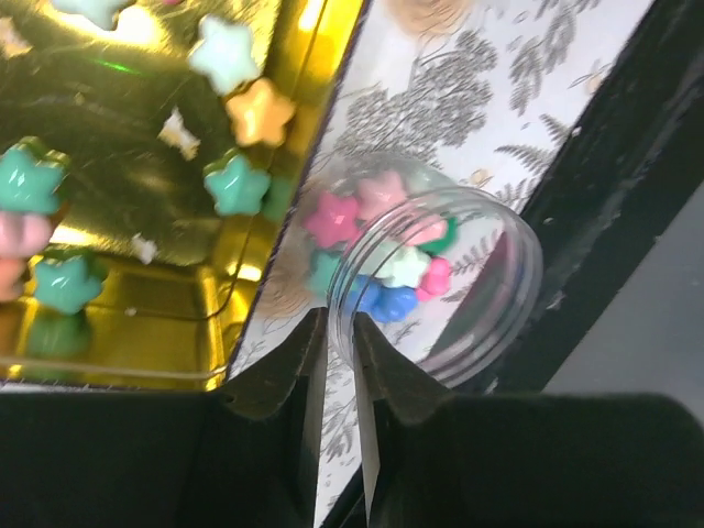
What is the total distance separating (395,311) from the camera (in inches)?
7.65

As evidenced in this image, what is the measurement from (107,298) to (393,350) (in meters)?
0.13

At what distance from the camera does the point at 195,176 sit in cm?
17.0

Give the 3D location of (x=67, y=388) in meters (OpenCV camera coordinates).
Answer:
(-0.090, 0.040, 0.140)

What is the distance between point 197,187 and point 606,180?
0.23 metres

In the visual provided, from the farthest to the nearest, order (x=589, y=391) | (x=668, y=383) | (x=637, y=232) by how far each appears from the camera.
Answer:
(x=668, y=383)
(x=589, y=391)
(x=637, y=232)

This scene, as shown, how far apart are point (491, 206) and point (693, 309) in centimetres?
28.0

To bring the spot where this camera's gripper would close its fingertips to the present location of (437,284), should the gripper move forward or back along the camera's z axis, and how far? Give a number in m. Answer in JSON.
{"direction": "forward", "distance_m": 0.059}

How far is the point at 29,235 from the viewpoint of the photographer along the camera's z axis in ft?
0.47

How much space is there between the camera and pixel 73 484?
2.9cm

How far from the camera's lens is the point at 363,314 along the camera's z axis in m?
0.14

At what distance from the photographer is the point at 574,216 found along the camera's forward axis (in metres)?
0.25

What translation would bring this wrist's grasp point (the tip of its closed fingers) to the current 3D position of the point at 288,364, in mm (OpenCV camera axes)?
(-11, 3, -55)

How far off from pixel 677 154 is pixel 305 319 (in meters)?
0.26

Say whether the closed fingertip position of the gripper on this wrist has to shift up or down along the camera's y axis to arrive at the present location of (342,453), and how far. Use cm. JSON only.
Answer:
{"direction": "down", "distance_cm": 10.7}

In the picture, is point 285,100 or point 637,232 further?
point 637,232

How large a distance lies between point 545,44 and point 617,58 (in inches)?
1.85

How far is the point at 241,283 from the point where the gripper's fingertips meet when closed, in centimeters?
6.2

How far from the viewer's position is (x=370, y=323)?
0.13m

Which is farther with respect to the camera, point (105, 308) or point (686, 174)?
point (686, 174)

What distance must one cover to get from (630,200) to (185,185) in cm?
25.8

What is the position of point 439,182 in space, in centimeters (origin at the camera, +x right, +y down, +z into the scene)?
(4.4, -3.9, 19.8)

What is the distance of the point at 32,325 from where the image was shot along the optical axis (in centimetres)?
15.9

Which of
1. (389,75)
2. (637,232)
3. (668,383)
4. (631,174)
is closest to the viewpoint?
(389,75)

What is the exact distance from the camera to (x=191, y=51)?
147mm

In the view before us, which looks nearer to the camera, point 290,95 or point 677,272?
point 290,95

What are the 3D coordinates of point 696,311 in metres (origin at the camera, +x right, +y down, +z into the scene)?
(0.291, 0.036, 0.350)
